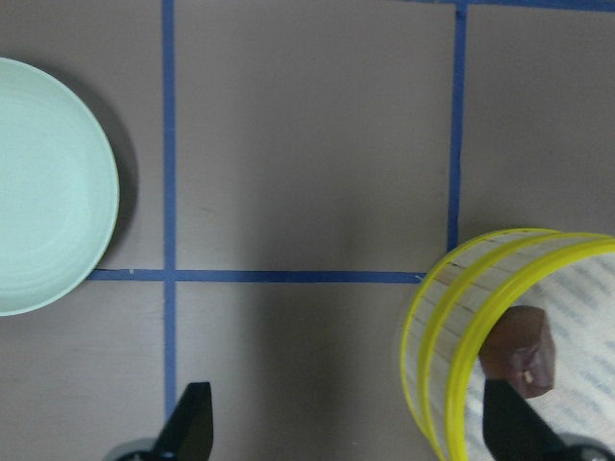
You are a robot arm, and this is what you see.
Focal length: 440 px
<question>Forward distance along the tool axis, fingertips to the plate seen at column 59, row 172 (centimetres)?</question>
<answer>21.5 cm</answer>
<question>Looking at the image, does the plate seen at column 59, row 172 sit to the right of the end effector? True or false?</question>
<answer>False</answer>
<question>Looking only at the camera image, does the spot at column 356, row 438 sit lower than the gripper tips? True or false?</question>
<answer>True</answer>
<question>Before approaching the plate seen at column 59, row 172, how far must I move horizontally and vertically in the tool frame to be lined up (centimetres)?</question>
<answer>21.9 cm to the left, then 8.4 cm up</answer>
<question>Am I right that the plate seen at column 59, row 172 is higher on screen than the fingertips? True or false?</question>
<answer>True</answer>
